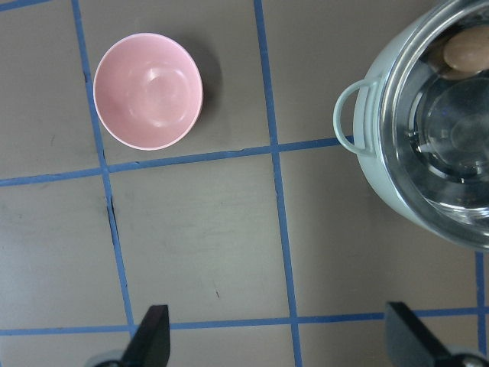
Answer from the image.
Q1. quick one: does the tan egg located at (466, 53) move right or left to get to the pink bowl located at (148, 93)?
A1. left

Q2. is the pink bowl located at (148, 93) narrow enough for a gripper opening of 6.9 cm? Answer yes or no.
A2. no

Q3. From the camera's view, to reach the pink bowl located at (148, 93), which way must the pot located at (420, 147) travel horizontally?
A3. left

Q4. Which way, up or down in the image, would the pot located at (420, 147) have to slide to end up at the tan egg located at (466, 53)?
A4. up

